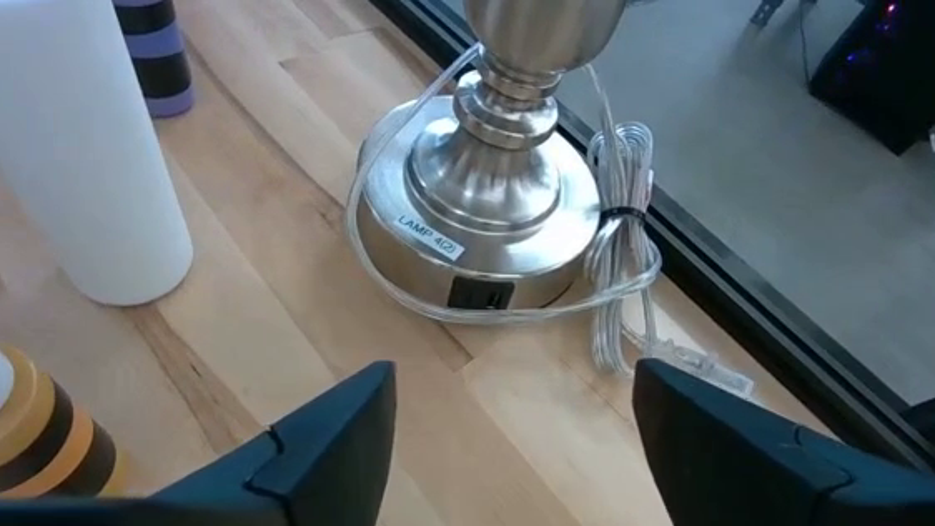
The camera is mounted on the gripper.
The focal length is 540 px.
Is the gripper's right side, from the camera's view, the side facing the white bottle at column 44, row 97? no
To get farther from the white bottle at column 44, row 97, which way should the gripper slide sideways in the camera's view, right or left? right
